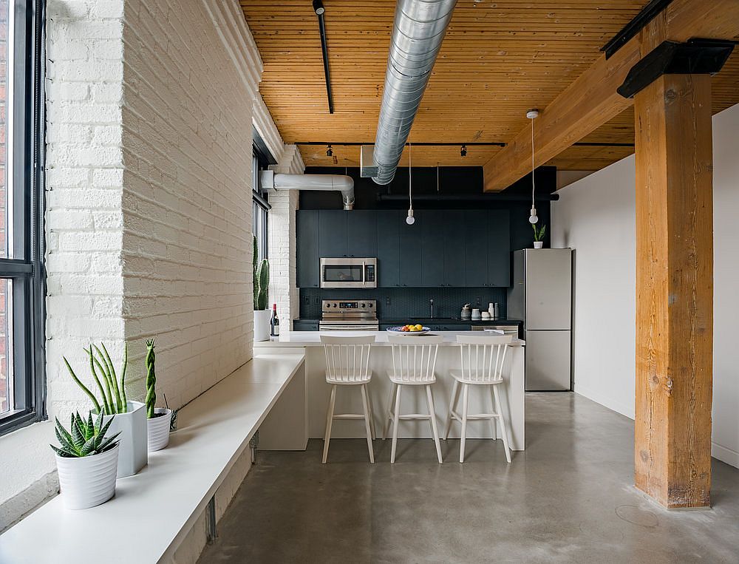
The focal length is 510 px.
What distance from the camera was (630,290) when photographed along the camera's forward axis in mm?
5234

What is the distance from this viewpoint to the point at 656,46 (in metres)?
2.98

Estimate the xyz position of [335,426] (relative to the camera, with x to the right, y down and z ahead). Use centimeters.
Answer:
(-29, 126, 445)

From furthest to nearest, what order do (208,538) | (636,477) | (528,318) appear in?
(528,318) → (636,477) → (208,538)

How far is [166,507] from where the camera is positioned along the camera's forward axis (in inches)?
47.9

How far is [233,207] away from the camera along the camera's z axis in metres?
3.23

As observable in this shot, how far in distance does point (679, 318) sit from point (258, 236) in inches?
171

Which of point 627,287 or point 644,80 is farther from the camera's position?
point 627,287

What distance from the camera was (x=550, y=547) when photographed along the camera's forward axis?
259 cm

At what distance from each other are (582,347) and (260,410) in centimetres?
527

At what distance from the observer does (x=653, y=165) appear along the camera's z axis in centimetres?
303

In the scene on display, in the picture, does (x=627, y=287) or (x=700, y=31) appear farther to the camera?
(x=627, y=287)

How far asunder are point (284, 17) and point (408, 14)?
1310mm

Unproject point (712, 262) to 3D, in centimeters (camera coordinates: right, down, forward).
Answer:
(196, -11, 291)

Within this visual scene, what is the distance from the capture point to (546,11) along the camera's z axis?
123 inches

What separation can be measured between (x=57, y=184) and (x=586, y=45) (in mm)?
3420

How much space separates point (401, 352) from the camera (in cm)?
440

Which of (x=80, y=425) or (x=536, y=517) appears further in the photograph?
(x=536, y=517)

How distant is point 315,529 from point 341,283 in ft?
14.7

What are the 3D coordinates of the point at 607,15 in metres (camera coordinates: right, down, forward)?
(1.47, -1.64, 3.14)

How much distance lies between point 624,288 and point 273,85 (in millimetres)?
4031

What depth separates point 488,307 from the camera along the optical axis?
7.37m

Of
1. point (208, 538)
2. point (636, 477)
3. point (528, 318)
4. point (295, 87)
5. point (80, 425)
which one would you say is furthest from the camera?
point (528, 318)
